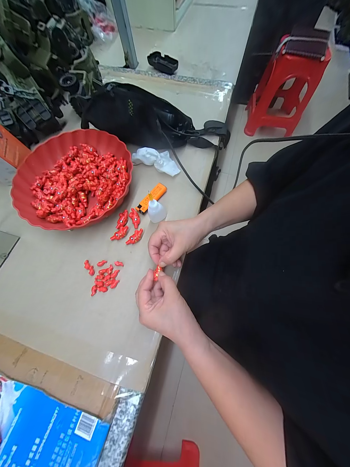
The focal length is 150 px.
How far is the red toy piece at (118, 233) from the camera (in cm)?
31.2
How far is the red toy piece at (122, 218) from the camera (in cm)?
32.3
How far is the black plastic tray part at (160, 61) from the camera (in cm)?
53.6
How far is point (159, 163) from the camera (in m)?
0.346
